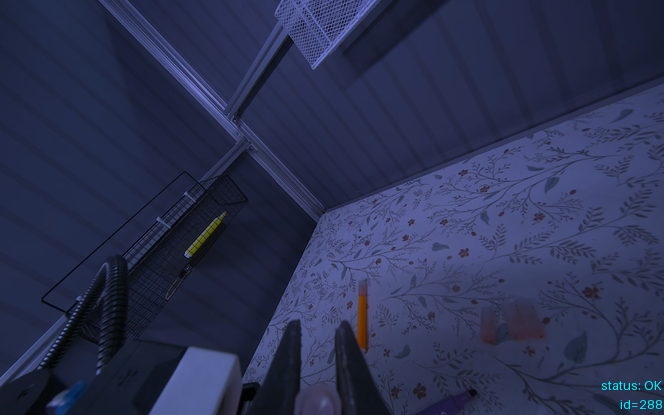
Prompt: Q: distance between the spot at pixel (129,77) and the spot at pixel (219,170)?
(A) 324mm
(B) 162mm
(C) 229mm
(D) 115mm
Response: A

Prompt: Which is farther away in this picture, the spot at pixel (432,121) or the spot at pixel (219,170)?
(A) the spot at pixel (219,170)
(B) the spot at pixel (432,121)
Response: A

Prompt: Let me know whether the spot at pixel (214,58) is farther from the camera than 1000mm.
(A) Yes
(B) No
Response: B

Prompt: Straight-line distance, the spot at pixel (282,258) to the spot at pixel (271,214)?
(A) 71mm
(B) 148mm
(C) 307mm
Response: B

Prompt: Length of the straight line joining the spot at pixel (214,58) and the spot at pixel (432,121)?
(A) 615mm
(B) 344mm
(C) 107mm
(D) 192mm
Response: A

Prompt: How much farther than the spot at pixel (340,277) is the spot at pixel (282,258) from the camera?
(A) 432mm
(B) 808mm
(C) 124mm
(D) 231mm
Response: D

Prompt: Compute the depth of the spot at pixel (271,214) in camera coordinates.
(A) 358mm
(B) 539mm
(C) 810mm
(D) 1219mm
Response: C

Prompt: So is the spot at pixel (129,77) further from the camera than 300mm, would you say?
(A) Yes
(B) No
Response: A

